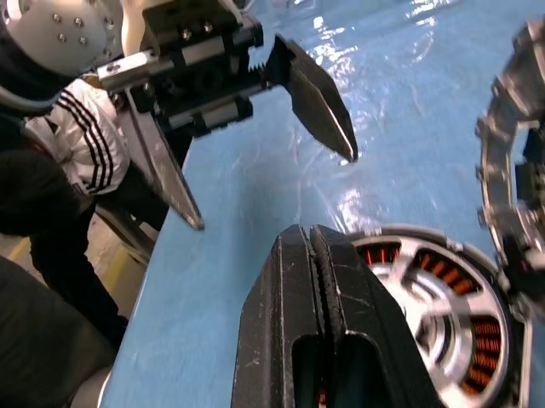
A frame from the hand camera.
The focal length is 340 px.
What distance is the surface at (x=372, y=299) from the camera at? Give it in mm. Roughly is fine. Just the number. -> 65
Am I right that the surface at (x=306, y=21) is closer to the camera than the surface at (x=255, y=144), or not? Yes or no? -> No.
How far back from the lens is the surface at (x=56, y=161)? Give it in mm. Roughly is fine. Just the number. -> 877
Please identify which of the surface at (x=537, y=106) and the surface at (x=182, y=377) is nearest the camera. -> surface at (x=537, y=106)
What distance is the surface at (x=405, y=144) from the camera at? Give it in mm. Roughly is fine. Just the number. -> 238
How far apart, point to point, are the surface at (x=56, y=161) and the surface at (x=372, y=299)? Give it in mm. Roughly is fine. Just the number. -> 1004
